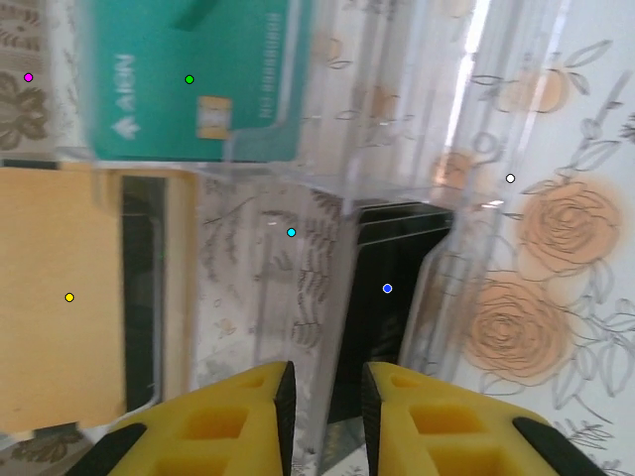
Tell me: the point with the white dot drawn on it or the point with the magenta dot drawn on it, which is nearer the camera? point with the white dot drawn on it
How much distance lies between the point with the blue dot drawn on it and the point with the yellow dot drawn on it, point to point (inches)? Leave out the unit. 3.6
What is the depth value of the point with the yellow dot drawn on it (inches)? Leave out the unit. 4.2
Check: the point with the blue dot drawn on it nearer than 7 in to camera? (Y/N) Y.
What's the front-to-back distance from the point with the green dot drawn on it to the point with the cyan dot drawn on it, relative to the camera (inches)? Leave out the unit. 3.8
